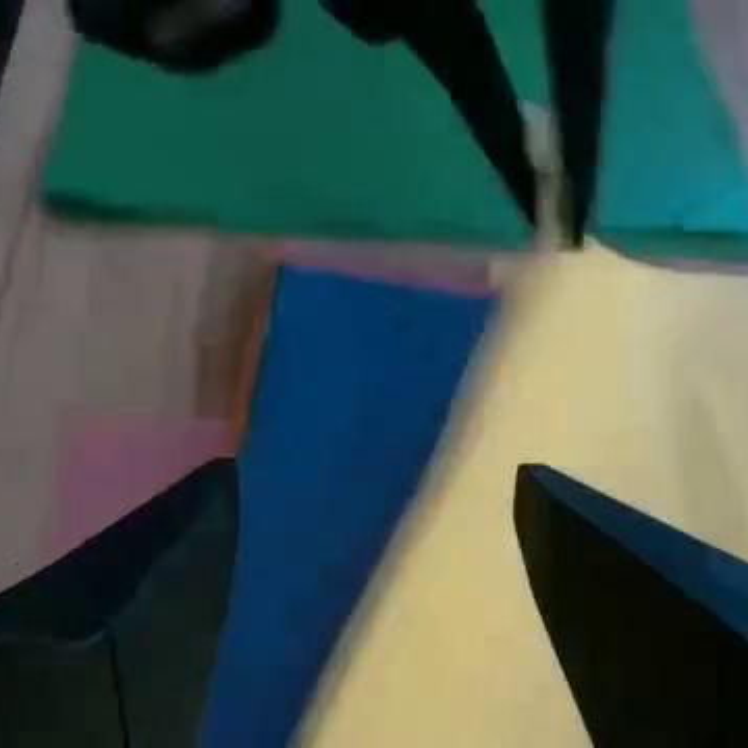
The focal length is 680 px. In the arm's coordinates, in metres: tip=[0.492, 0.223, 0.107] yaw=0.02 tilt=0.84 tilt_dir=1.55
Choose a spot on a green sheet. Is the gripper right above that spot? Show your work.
Green sheet: at (306, 144)
Going straight down, the gripper lands at: (338, 603)
Gap right in the image ≈ -0.012 m
Gap up in the image ≈ 0.191 m
Image right, in the arm's axes = (cos(yaw), sin(yaw)) = (cos(0.02), sin(0.02)) = (1.000, 0.020)
Image up, in the arm's axes = (-sin(yaw), cos(yaw)) = (-0.020, 1.000)
Move = gap right × image right + gap up × image up = -0.012 × (1.000, 0.020) + 0.191 × (-0.020, 1.000) = (-0.016, 0.191) m
New position = tip + move = (0.492, 0.223) + (-0.016, 0.191) = (0.476, 0.414) m
Length of the move = √((-0.016)² + 0.191²) = 0.192 m
Lined up (within 0.02 m)? 0.192 ≥ 0.02, so no
